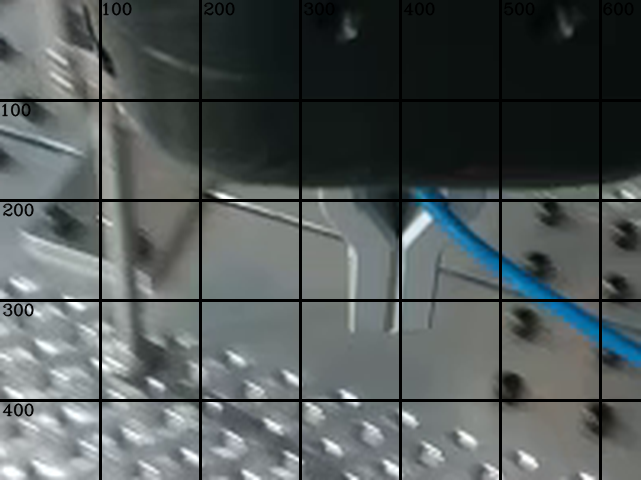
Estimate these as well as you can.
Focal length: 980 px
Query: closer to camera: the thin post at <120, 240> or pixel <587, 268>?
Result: It's the thin post at <120, 240>.
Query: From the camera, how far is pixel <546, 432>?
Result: Looks like 12.8 in.
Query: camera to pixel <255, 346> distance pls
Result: I'd say 13.2 in.
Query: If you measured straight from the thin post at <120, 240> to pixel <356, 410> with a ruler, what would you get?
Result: My estimate is 3.8 in.
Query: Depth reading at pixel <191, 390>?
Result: Around 12.7 in.
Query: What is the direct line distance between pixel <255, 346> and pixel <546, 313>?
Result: About 4.2 in, straight-line.
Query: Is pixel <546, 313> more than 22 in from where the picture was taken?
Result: Nope
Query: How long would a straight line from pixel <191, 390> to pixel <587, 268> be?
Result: Around 6.3 in, point to point.
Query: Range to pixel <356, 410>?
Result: The camera is 12.7 in from pixel <356, 410>.
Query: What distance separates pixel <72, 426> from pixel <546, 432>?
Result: Around 6.0 in.
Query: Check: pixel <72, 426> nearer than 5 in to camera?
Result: Nope
